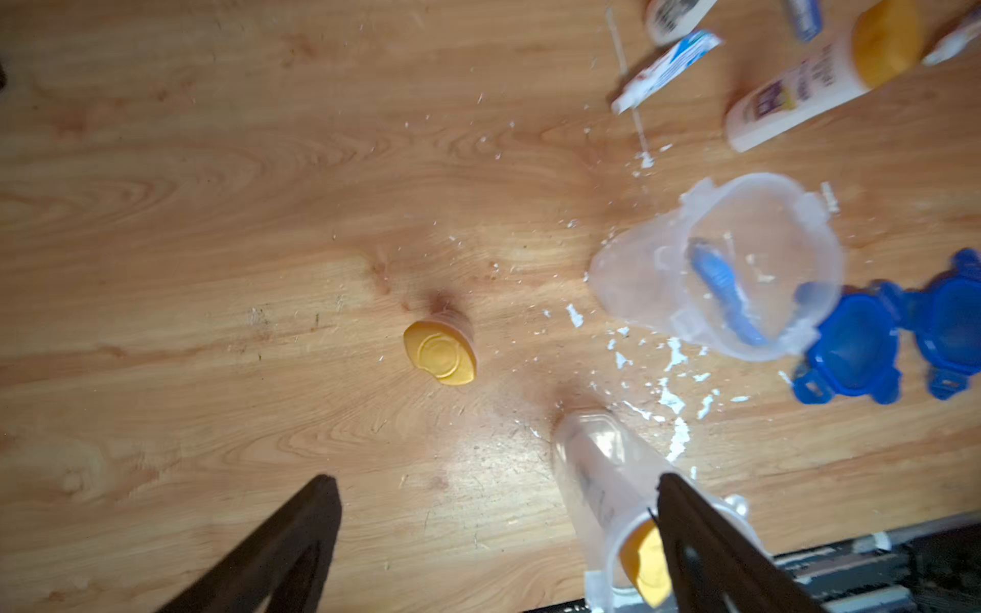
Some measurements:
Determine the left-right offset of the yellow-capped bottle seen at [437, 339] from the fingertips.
1.1 inches to the left.
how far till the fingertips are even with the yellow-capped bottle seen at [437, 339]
3.2 inches.
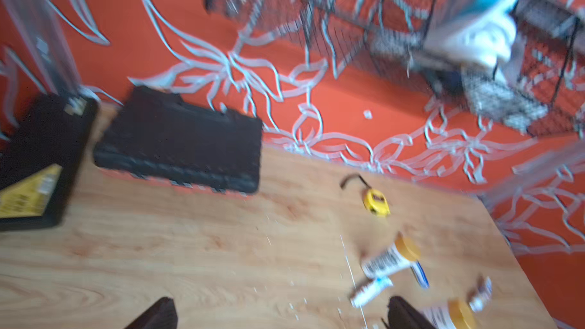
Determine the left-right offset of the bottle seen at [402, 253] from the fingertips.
7.7 inches to the right.
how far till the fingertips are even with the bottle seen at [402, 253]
8.0 inches.
